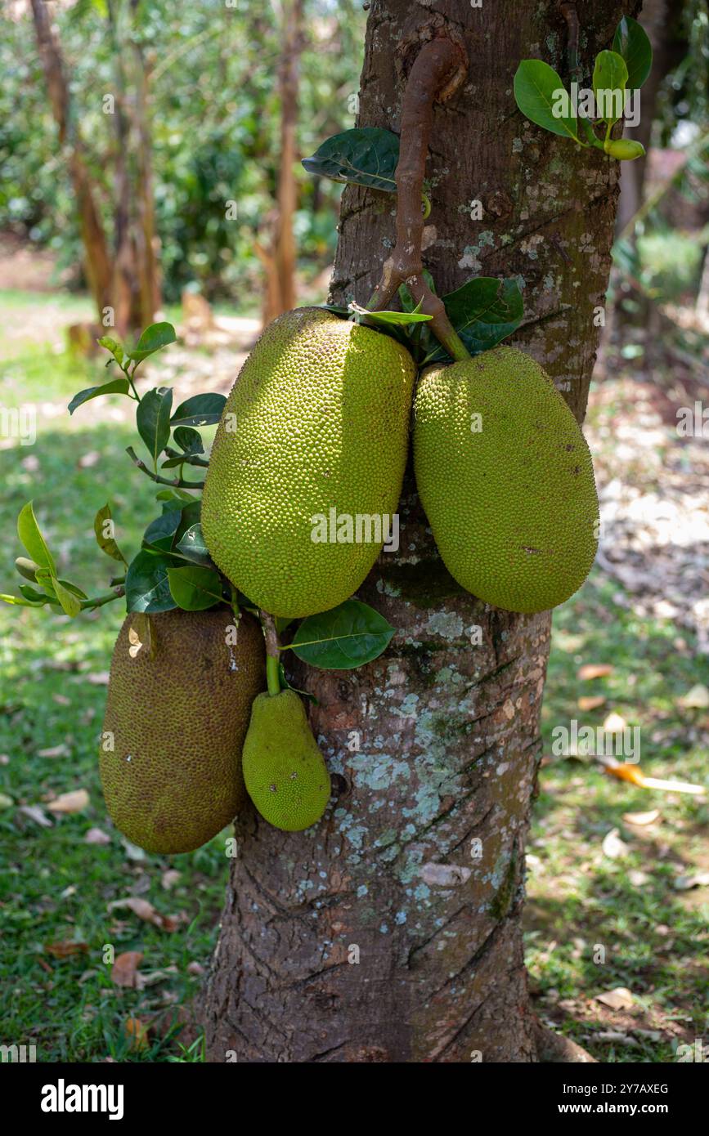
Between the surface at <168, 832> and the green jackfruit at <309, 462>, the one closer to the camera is the green jackfruit at <309, 462>.
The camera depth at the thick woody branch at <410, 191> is 1.83 m.
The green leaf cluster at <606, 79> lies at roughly 1.81 m from the camera.
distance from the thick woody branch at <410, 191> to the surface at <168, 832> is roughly 0.86 m
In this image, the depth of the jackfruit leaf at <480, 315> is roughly 1.88 m.
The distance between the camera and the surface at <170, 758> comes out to 1.97 m.
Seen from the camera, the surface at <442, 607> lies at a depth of 2.02 m.
